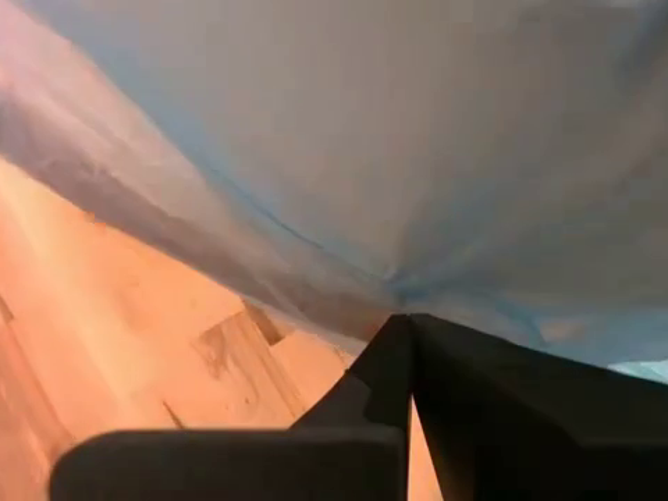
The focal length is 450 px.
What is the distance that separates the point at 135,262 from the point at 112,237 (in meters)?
0.024

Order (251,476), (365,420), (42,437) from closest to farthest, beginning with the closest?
1. (251,476)
2. (365,420)
3. (42,437)

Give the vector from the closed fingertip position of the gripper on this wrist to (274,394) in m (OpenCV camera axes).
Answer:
(-0.055, 0.072, 0.179)

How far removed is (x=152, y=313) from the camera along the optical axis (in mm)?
293

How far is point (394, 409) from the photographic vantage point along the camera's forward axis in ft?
0.208

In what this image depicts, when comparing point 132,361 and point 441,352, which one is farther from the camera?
point 132,361

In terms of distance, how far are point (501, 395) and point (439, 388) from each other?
0.011 metres

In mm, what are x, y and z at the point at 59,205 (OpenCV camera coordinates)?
(-180, -30, 306)

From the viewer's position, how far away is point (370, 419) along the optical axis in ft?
0.198

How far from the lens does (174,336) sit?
0.290m

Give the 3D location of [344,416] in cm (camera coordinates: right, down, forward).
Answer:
(0.2, 2.3, 6.1)

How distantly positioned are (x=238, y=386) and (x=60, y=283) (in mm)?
128

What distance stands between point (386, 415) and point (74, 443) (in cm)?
26.9

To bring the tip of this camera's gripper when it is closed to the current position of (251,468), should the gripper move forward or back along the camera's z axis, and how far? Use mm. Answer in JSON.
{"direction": "back", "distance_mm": 72}

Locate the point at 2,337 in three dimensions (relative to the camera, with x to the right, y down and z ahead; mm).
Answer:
(-195, 51, 276)

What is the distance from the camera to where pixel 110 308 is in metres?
0.290

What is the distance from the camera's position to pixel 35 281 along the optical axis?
0.289 m

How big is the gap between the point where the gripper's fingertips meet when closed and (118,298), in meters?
0.240

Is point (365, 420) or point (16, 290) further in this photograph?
point (16, 290)

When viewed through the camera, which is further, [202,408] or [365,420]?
[202,408]

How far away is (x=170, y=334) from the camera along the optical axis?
0.952 feet

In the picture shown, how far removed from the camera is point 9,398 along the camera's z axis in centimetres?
26.7

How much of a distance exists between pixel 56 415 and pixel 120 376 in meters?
0.038

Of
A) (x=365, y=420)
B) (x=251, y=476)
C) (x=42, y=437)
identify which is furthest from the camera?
(x=42, y=437)

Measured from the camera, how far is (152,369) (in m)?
0.282

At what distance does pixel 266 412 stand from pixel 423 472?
0.354ft
